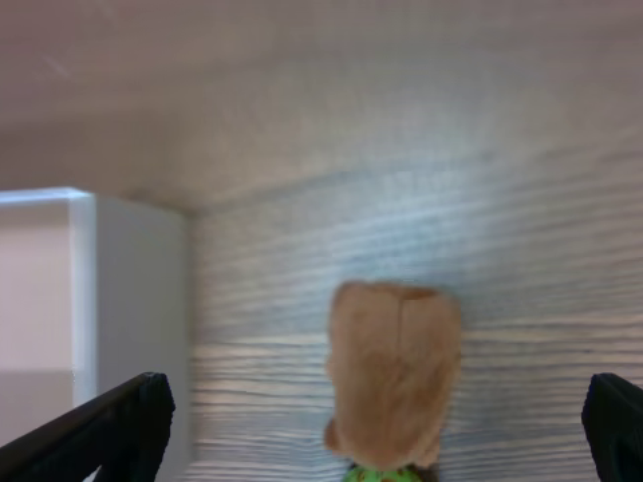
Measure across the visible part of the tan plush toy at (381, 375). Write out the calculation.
Physical span ≈ 7.1 cm
Opposite edges: (328, 373), (456, 379)
Apparent span = √((456 - 328)² + (379 - 373)²) = 128 px
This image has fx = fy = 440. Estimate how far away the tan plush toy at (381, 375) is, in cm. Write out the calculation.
Depth = focal length · physical span / apparent span = 440 · 7.1 / 128 = 24.4 cm
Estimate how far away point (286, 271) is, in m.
0.319
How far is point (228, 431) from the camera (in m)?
0.315
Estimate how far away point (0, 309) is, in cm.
34.2
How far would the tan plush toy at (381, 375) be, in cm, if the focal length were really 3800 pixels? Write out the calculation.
Depth = focal length · physical span / apparent span = 3800 · 7.1 / 128 = 210.8 cm
